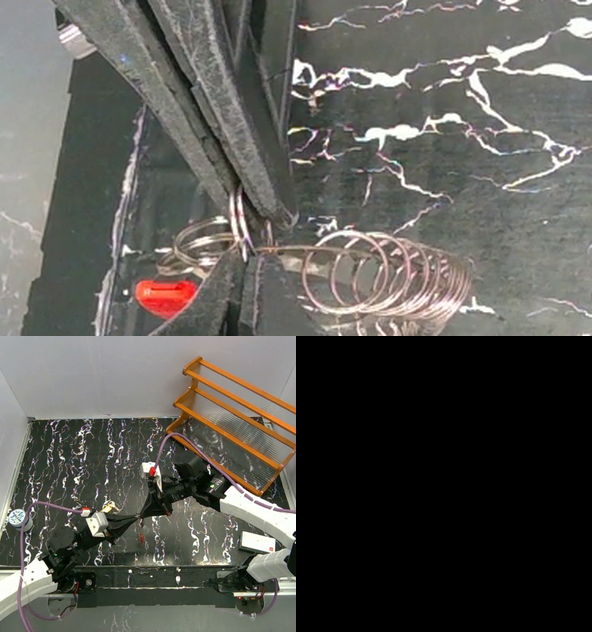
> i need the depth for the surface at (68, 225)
416 mm
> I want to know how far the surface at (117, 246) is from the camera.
401 mm
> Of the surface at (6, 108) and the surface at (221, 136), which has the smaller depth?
the surface at (221, 136)
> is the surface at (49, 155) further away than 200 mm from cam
yes
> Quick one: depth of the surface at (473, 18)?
387 mm
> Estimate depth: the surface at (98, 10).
148 mm
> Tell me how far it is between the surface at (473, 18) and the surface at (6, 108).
309 mm
